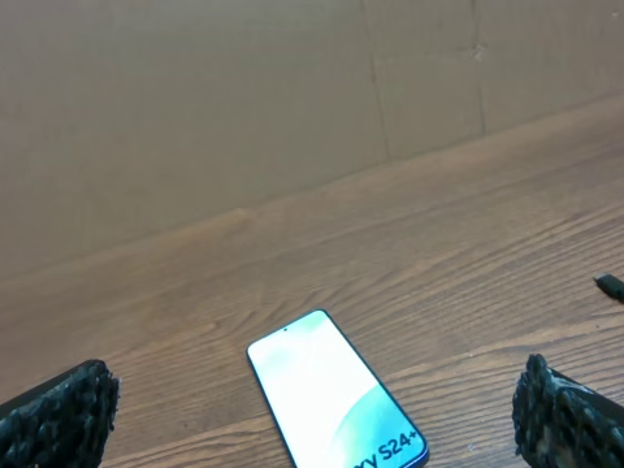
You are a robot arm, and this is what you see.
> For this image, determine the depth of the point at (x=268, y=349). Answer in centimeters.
About 34.5 centimeters
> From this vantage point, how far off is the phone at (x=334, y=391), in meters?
About 0.289 meters
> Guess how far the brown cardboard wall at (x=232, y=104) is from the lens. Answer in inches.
About 22.3 inches
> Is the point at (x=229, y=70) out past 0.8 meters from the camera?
No
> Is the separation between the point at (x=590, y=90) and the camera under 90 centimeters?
Yes
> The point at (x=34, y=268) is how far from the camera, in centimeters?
About 64.2 centimeters
